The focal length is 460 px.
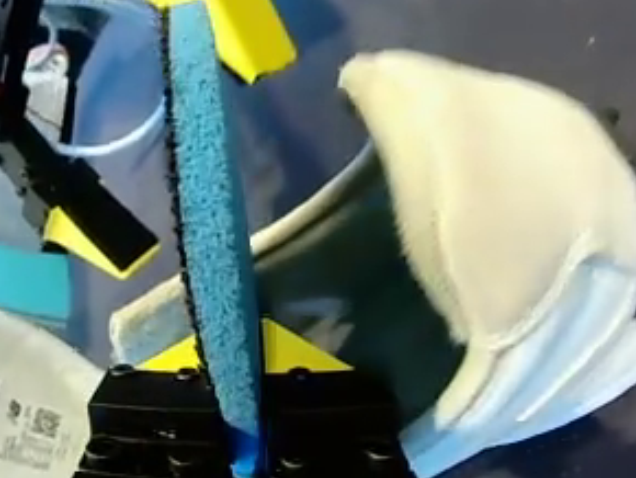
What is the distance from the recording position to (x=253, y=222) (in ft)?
0.917

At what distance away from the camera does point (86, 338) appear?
44.0 centimetres

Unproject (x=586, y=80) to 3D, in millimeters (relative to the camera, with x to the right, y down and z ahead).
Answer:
(105, -54, 147)

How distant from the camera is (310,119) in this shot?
25.9 centimetres

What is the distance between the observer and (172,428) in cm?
7.5

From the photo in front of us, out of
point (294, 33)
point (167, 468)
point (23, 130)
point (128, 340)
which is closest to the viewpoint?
point (167, 468)

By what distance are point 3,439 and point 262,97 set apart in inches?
10.04

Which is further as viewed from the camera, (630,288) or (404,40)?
(404,40)

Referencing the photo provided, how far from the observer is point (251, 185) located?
11.34 inches

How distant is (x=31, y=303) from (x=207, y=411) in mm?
2616

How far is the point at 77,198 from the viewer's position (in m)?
0.146

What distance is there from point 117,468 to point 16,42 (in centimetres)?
15.4

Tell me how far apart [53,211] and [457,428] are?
0.450 ft

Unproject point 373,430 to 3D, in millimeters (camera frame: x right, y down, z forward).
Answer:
(11, 35, 78)

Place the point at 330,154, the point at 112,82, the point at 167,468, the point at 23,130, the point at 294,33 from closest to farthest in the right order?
the point at 167,468
the point at 23,130
the point at 330,154
the point at 294,33
the point at 112,82

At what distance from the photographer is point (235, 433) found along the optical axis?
0.079 meters

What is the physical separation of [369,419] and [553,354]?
0.035 m

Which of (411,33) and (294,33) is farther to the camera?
(294,33)

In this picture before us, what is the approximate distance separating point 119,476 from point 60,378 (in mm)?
85

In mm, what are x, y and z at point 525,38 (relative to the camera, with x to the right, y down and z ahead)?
(90, -79, 168)

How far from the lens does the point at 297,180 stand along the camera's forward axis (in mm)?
258

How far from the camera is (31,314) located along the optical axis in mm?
2166

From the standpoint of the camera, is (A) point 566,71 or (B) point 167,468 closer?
(B) point 167,468
